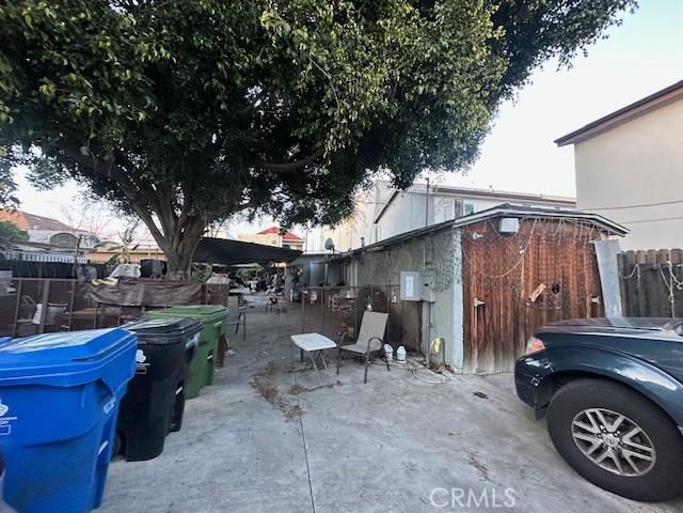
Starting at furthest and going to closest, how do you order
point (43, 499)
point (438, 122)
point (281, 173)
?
point (281, 173) > point (438, 122) > point (43, 499)

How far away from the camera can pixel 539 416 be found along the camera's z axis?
3.05m

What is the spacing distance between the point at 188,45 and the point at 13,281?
227 inches

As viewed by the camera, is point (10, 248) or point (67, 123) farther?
point (10, 248)

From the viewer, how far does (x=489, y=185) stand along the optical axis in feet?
44.1

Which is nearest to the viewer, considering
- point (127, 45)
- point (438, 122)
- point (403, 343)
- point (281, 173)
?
point (127, 45)

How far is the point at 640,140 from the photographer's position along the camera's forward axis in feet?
26.9

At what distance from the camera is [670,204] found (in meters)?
7.66

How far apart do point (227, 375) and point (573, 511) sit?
4.47m

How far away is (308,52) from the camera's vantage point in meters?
3.52

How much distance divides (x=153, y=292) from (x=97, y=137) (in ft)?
9.54

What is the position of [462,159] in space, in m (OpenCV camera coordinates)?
(2.72, -2.16, 6.56)

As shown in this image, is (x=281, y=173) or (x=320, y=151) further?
(x=281, y=173)

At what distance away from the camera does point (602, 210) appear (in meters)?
9.26

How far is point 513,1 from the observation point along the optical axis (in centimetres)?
418

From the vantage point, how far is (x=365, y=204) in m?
15.2

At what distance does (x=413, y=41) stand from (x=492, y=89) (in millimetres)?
1729

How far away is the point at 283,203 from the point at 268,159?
108 inches

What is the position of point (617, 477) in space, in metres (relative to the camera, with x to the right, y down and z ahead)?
(2.12, 1.70, 2.25)

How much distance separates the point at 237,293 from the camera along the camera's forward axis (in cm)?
984

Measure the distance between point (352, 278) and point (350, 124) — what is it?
7561 millimetres

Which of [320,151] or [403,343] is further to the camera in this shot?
[403,343]

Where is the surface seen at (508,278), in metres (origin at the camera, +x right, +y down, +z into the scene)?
(2.92, 0.38, 5.12)
